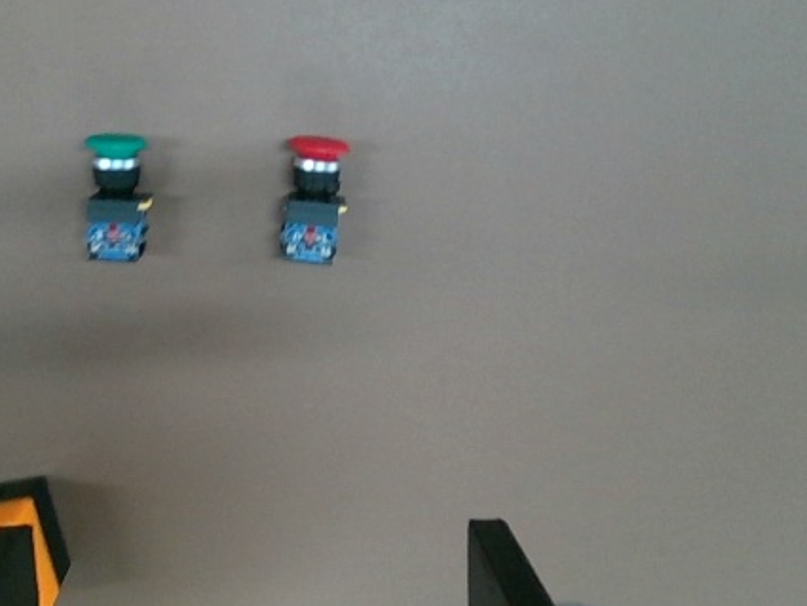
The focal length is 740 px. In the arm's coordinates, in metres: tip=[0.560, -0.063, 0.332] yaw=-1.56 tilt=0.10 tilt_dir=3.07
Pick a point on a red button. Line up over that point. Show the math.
Red button: at (318, 196)
Going straight down, the gripper lands at: (282, 254)
Offset right in the picture ≈ 0.023 m
Offset up in the picture ≈ 0.036 m
Picture right, in the arm's axes = (cos(yaw), sin(yaw)) = (cos(-1.56), sin(-1.56)) = (0.011, -1.000)
Picture up, in the arm's axes = (-sin(yaw), cos(yaw)) = (1.000, 0.011)
Move = offset right × picture right + offset up × picture up = 0.023 × (0.011, -1.000) + 0.036 × (1.000, 0.011) = (0.036, -0.023) m
Goal = tip + move = (0.560, -0.063) + (0.036, -0.023) = (0.596, -0.086) m
Length of the move = √(0.036² + (-0.023)²) = 0.043 m
Lined up before moving (within 0.02 m)? 0.043 ≥ 0.02, so no
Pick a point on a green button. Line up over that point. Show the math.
Green button: at (116, 196)
Going straight down, the gripper lands at: (282, 254)
Offset right in the picture ≈ -0.105 m
Offset up in the picture ≈ 0.038 m
Picture right, in the arm's axes = (cos(yaw), sin(yaw)) = (cos(-1.56), sin(-1.56)) = (0.011, -1.000)
Picture up, in the arm's axes = (-sin(yaw), cos(yaw)) = (1.000, 0.011)
Move = offset right × picture right + offset up × picture up = -0.105 × (0.011, -1.000) + 0.038 × (1.000, 0.011) = (0.037, 0.105) m
Goal = tip + move = (0.560, -0.063) + (0.037, 0.105) = (0.597, 0.042) m
Length of the move = √(0.037² + 0.105²) = 0.111 m
Lined up before moving (within 0.02 m)? 0.111 ≥ 0.02, so no
